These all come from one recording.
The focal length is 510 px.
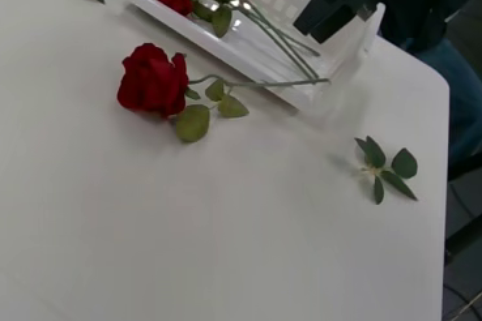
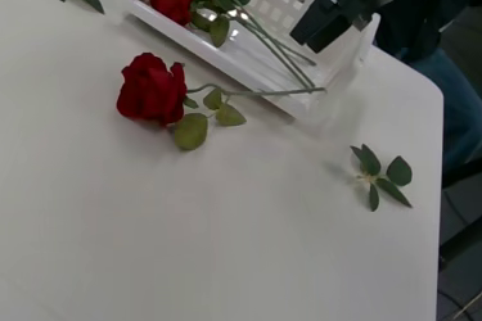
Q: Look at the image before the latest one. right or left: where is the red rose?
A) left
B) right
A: A)
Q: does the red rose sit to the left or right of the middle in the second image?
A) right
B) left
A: B)
